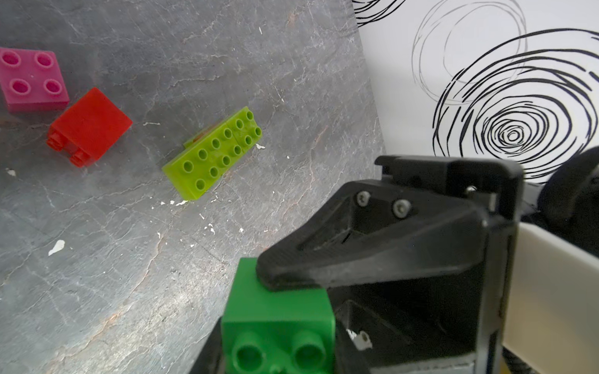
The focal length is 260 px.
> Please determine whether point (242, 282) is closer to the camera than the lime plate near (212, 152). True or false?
True
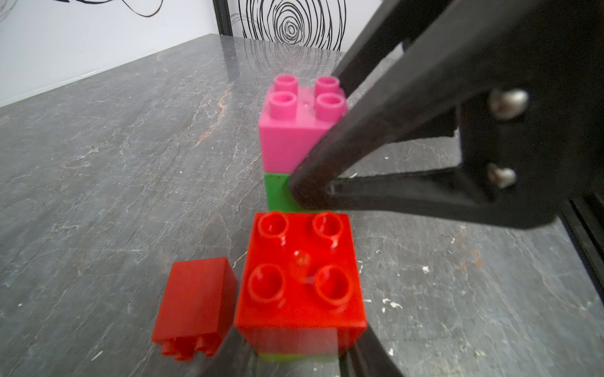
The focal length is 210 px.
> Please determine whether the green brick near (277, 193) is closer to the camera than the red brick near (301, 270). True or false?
False
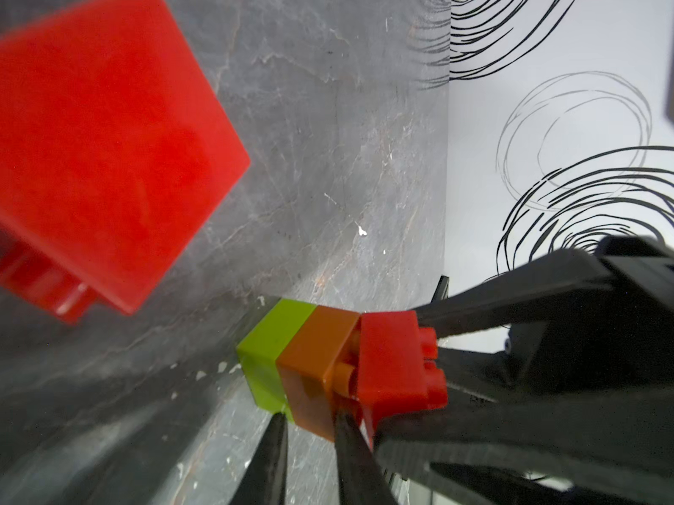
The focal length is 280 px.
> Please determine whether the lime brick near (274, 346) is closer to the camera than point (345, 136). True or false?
True
